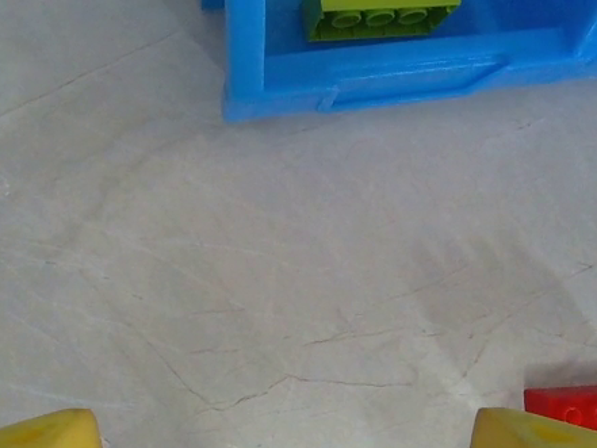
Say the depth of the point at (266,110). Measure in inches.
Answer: 8.4 inches
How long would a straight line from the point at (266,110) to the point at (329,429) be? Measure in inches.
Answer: 5.7 inches
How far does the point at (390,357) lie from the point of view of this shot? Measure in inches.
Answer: 9.9 inches
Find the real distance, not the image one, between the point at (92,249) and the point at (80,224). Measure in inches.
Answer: 0.5 inches
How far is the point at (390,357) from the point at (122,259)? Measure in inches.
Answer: 5.2 inches
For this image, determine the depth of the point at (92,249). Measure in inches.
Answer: 8.9 inches
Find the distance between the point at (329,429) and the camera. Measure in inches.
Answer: 9.5 inches
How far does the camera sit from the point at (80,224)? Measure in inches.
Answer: 8.9 inches
